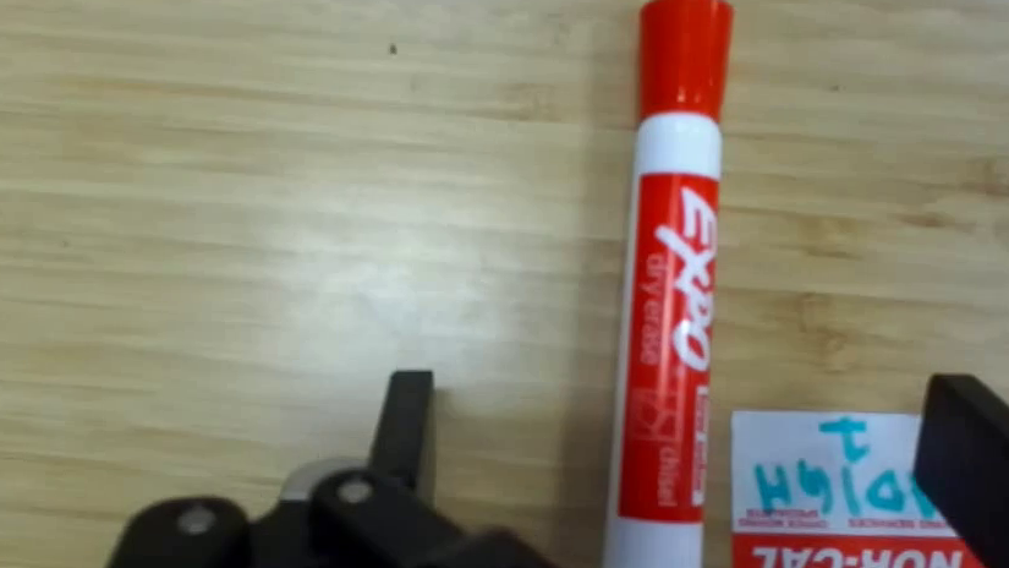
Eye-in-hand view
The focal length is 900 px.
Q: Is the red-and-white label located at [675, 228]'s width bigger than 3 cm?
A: No
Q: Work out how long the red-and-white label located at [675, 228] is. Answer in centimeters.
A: 6.1 cm
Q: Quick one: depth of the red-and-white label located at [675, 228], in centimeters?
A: 16.0 cm
